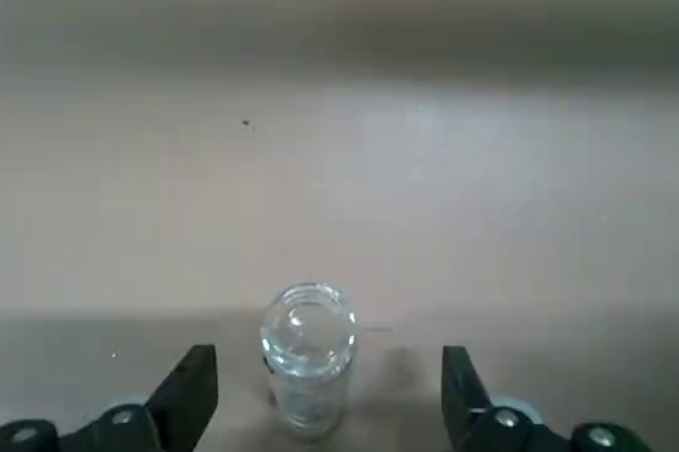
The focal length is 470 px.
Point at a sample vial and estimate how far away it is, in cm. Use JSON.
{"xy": [312, 364], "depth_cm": 13.3}
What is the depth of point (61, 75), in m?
0.263
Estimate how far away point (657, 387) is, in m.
0.185
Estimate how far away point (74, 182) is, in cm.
22.3
